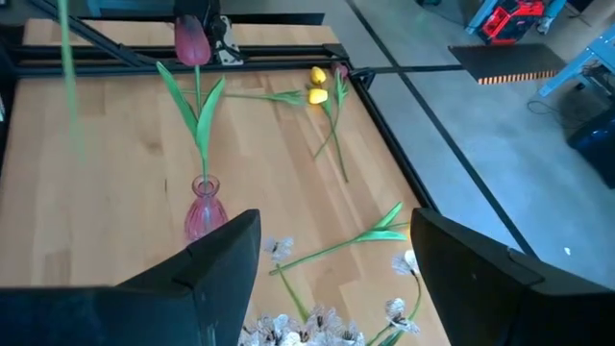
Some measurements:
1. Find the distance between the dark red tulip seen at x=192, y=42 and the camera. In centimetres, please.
30.4
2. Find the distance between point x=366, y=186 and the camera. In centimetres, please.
65.2
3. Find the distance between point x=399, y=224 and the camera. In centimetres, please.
61.5
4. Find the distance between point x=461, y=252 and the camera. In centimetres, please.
7.8
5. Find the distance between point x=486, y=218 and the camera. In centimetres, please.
183.9
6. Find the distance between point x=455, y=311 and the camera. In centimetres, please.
8.2
